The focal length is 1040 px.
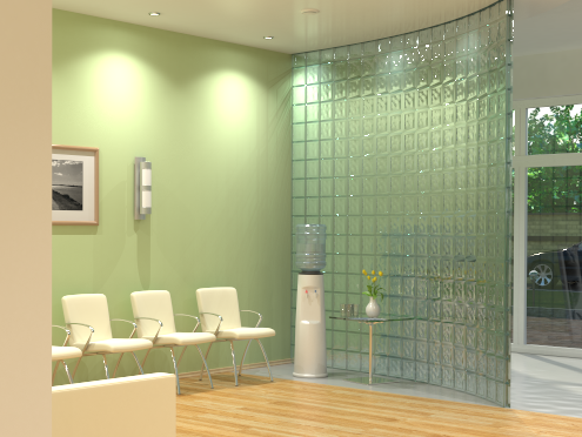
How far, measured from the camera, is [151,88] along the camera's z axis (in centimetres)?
981

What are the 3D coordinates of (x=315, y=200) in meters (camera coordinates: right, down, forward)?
(0.26, -0.19, 11.09)

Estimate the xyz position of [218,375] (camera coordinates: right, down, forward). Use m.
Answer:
(-0.73, 1.56, 10.31)

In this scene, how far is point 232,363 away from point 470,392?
2606mm

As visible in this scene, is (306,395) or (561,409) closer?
(561,409)

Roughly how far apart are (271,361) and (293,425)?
3.40 metres

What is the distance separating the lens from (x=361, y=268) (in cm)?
1061

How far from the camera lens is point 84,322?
29.2 ft

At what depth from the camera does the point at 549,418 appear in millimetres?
8054

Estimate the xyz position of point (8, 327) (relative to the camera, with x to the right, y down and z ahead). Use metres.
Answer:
(-1.05, 0.40, 3.82)

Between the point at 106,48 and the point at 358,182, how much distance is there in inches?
115

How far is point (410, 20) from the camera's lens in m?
9.54

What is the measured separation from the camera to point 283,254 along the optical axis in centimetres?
1124

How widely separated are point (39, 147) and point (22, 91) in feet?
0.72

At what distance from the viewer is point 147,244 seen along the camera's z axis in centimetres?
976

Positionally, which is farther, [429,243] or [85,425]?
[429,243]

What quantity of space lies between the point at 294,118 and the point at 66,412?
712 centimetres

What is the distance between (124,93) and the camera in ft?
31.3

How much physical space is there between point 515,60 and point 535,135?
92 cm

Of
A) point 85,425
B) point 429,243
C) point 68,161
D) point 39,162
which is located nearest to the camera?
point 39,162

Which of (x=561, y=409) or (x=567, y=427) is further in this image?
(x=561, y=409)

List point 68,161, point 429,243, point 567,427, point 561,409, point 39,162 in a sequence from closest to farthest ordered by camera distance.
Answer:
point 39,162
point 567,427
point 561,409
point 68,161
point 429,243

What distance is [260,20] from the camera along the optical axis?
9516 millimetres
